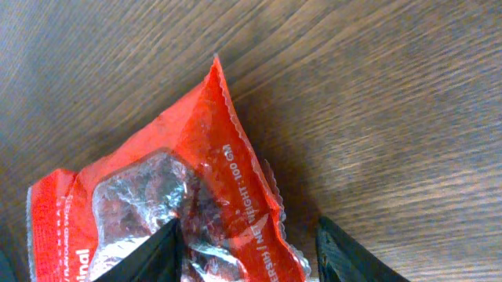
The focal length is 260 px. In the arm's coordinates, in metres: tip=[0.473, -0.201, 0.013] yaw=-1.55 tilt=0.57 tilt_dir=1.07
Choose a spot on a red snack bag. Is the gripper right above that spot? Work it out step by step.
Red snack bag: pixel (182, 172)
Going straight down, the gripper lands at: (249, 231)
Error right in the image ≈ -0.013 m
Error up in the image ≈ 0.025 m
Image right, in the arm's axes = (cos(yaw), sin(yaw)) = (cos(-1.55), sin(-1.55)) = (0.021, -1.000)
Image up, in the arm's axes = (-sin(yaw), cos(yaw)) = (1.000, 0.021)
Move = error right · image right + error up · image up = -0.013 · (0.021, -1.000) + 0.025 · (1.000, 0.021) = (0.025, 0.014) m
Target = tip + move = (0.473, -0.201) + (0.025, 0.014) = (0.498, -0.187) m
Length of the move = √(0.025² + 0.014²) = 0.029 m
Lined up (within 0.02 m)? 0.029 ≥ 0.02, so no
